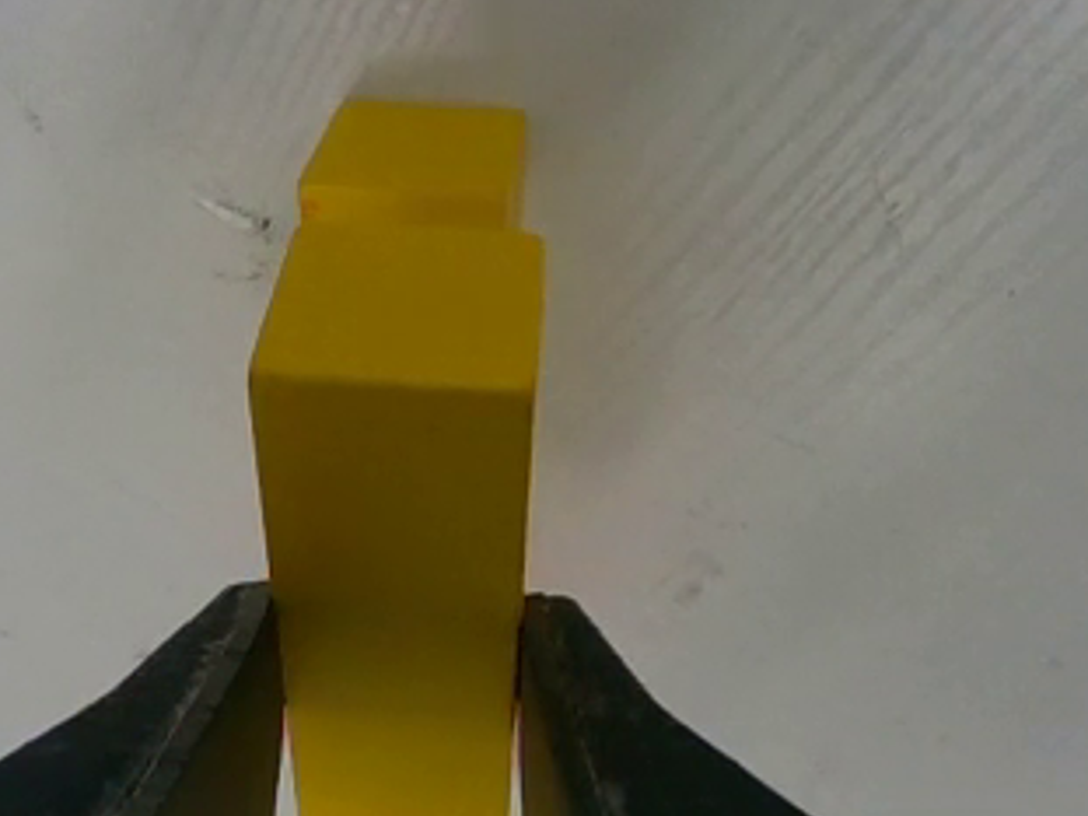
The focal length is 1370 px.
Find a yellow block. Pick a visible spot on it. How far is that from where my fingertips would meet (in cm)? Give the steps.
Where the fingertips would meet: pixel (404, 623), depth ≈ 14.9 cm
Yellow block: pixel (393, 365), depth ≈ 12.4 cm
Forward = object depth − fingertip depth = 12.4 − 14.9 = -2.5 cm
Right of the fingertips ≈ 0.0 cm
Down from the fingertips ≈ -2.6 cm
Total distance = √(forward² + right² + down²) = √((-2.5)² + 0.0² + (-2.6)²) = 3.6 cm
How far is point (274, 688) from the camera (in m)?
0.138
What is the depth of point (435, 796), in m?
0.159
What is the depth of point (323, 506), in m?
0.132
